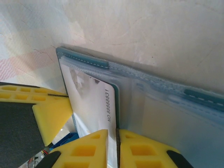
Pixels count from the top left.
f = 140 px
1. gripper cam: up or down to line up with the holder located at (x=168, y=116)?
up
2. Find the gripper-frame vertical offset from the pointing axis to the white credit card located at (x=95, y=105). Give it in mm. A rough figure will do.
up 15
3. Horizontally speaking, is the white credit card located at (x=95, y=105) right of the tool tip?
nope
